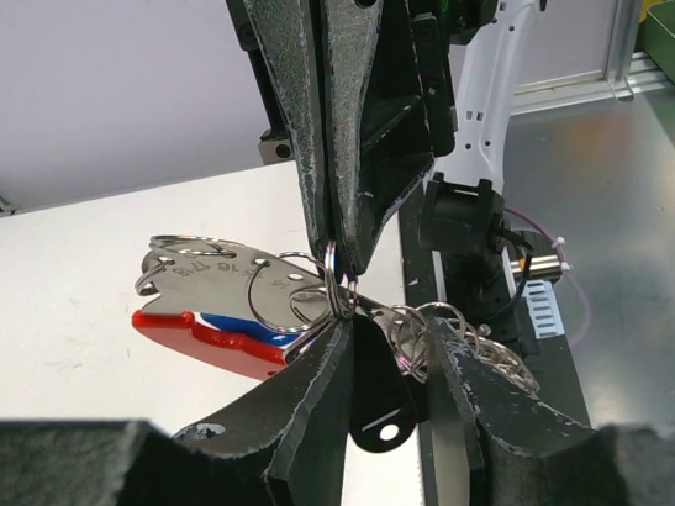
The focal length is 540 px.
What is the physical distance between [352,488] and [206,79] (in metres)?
0.564

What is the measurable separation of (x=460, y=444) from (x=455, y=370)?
2.6 centimetres

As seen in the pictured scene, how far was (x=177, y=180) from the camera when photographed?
35.56 inches

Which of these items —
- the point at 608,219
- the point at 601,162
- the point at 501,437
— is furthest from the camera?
the point at 601,162

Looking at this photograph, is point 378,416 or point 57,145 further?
point 57,145

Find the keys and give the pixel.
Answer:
(206, 335)

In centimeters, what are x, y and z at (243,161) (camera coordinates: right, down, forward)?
(-14.6, -14.6, 87.7)

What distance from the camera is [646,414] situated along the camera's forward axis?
0.467m

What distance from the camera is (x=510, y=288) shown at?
1.910 ft

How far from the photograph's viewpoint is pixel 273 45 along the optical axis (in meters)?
0.154

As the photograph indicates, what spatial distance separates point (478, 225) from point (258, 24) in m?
0.373

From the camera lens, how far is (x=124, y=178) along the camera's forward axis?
91.1 centimetres

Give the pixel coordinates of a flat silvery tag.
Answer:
(195,270)

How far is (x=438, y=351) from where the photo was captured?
0.112m

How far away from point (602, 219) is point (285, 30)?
0.558 meters

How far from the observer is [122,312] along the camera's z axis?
28.10 inches

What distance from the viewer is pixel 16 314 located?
0.763 metres

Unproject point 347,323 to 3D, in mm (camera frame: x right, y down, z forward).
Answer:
(3, 18, 138)

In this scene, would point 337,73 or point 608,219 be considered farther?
point 608,219
